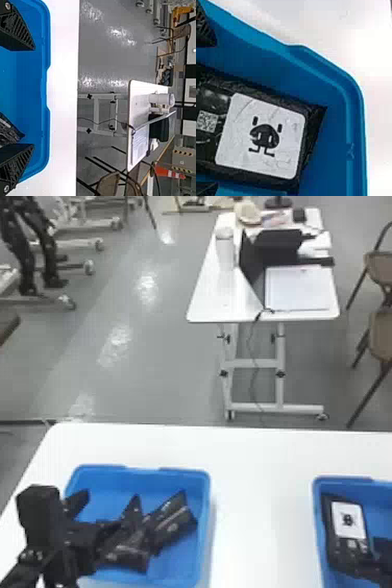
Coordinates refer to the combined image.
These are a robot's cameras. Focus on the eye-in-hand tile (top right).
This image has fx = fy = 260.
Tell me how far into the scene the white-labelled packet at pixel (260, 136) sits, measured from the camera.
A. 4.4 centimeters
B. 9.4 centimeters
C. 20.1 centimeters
C.
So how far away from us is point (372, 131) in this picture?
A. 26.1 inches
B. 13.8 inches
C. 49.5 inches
B.
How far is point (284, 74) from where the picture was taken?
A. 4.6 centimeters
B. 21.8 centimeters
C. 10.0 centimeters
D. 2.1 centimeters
B.
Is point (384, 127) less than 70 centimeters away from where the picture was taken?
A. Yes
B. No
A.
